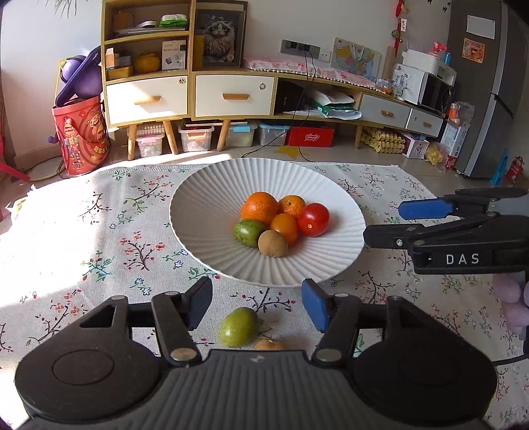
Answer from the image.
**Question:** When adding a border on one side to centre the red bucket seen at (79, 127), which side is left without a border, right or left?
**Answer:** right

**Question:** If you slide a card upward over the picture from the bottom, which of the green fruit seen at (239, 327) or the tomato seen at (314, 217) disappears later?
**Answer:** the tomato

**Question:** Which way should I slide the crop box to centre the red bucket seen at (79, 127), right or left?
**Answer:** left

